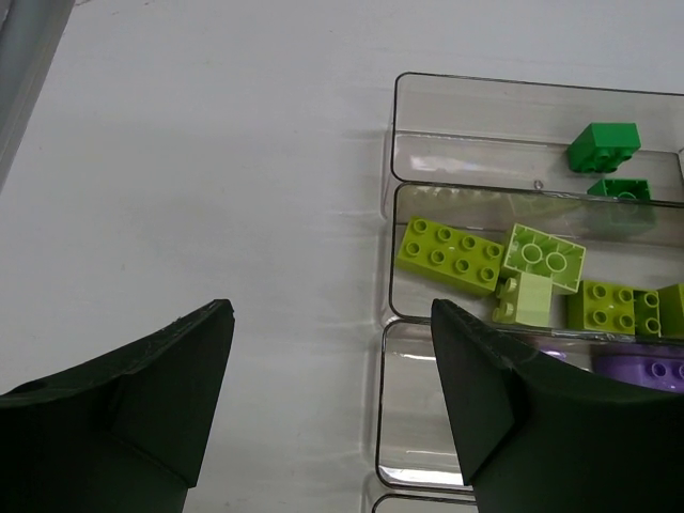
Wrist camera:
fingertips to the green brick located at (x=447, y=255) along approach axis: 8.5 cm
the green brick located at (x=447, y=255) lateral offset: 7.0 cm to the right
